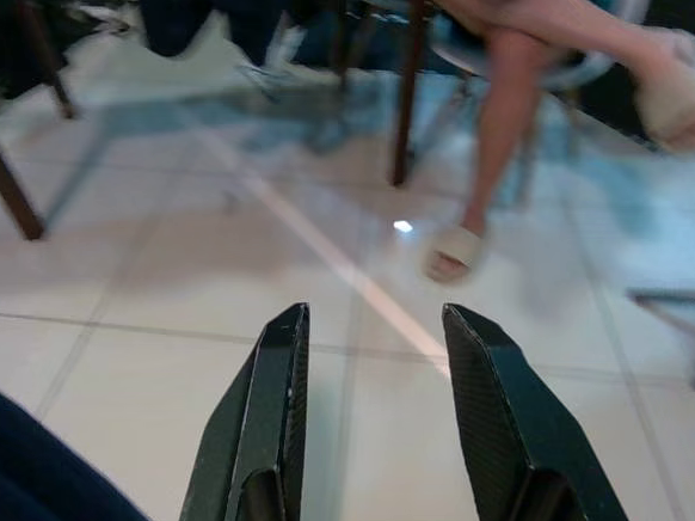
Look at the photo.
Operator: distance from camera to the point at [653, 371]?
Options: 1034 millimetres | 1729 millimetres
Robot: 1034 millimetres
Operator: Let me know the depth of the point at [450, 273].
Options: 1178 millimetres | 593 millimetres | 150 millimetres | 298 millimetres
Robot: 1178 millimetres
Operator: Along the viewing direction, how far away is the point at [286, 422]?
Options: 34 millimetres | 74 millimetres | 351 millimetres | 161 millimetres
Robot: 74 millimetres
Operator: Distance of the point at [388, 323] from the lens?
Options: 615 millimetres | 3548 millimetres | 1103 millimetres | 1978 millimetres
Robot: 1103 millimetres
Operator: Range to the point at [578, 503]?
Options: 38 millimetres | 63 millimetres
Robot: 63 millimetres
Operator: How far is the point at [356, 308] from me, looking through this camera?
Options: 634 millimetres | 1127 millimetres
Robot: 1127 millimetres
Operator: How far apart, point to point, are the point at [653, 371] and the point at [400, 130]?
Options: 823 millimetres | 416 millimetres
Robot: 823 millimetres
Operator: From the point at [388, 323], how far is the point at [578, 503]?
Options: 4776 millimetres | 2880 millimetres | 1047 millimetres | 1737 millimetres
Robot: 1047 millimetres
